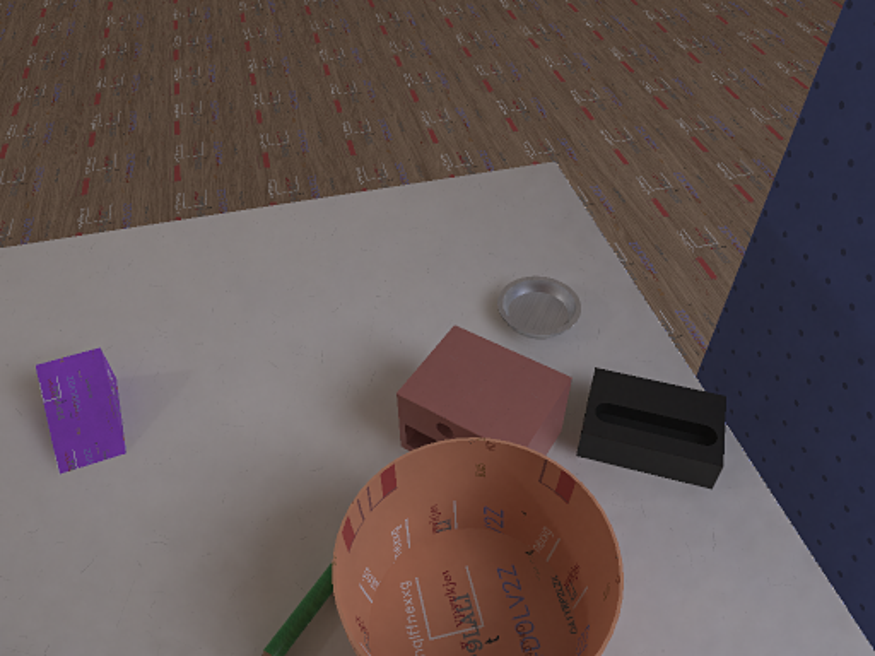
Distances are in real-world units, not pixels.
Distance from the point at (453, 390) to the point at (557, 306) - 19 centimetres
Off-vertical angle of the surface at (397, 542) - 10°
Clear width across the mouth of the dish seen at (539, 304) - 6 centimetres
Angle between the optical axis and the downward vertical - 43°
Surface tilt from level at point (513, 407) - 0°
